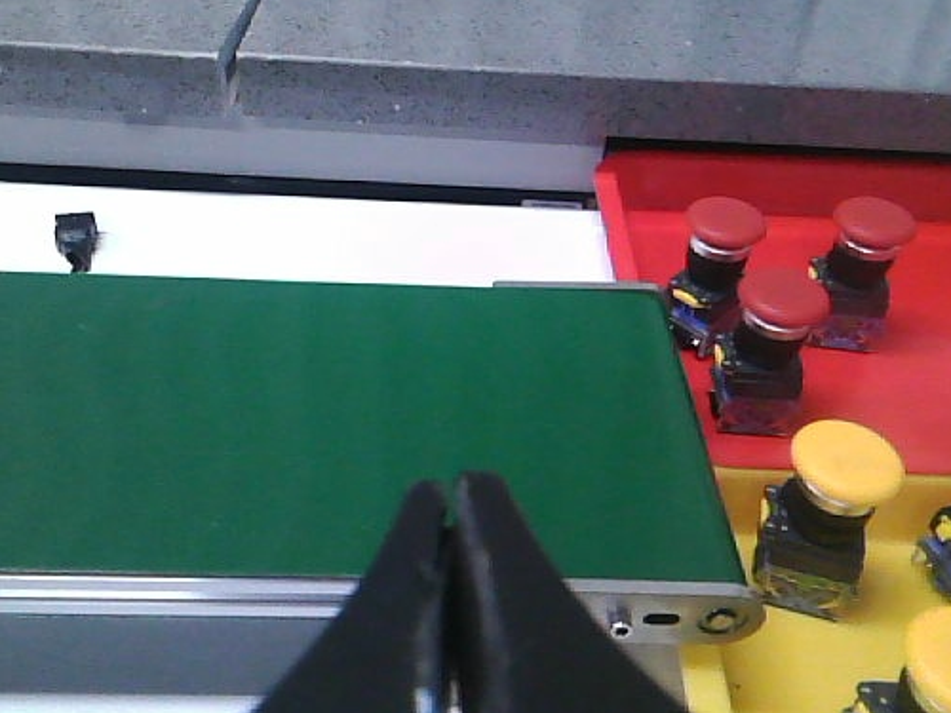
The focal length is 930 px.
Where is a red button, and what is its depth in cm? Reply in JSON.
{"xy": [729, 223], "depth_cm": 44.5}
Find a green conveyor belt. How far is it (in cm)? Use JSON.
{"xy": [44, 423], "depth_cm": 34.1}
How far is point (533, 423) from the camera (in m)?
0.352
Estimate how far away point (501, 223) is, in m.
0.578
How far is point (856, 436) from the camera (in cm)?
34.0
